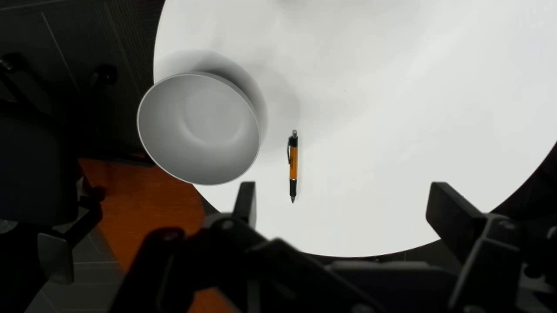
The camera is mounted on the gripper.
* **width (the light grey bowl):** 16.3 cm
